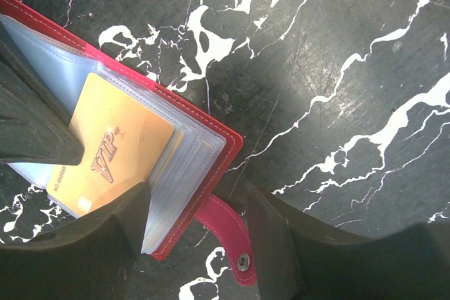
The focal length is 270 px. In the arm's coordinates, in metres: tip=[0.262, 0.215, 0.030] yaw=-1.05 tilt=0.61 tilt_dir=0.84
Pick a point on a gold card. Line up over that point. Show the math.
Gold card: pixel (122, 134)
Where the gripper would land: (198, 184)
Error right in the image ≈ -0.040 m
Error up in the image ≈ 0.029 m
Image right, in the arm's axes = (cos(yaw), sin(yaw)) = (cos(-1.05), sin(-1.05)) = (0.498, -0.867)
Image up, in the arm's axes = (-sin(yaw), cos(yaw)) = (0.867, 0.498)
Move = error right * image right + error up * image up = -0.040 * (0.498, -0.867) + 0.029 * (0.867, 0.498) = (0.005, 0.049) m
Goal = tip + move = (0.262, 0.215) + (0.005, 0.049) = (0.267, 0.264) m
Length of the move = sqrt(0.005^2 + 0.049^2) = 0.049 m
Lined up already (within 0.02 m)? 0.049 >= 0.02, so no
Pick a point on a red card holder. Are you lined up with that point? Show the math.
Red card holder: pixel (216, 215)
Where the gripper would land: (198, 184)
Error right in the image ≈ 0.010 m
Error up in the image ≈ -0.023 m
Image right, in the arm's axes = (cos(yaw), sin(yaw)) = (cos(-1.05), sin(-1.05)) = (0.498, -0.867)
Image up, in the arm's axes = (-sin(yaw), cos(yaw)) = (0.867, 0.498)
Move = error right * image right + error up * image up = 0.010 * (0.498, -0.867) + (-0.023) * (0.867, 0.498) = (-0.015, -0.020) m
Goal = tip + move = (0.262, 0.215) + (-0.015, -0.020) = (0.247, 0.195) m
Length of the move = sqrt((-0.015)^2 + (-0.020)^2) = 0.025 m
Lined up (within 0.02 m)? 0.025 >= 0.02, so no
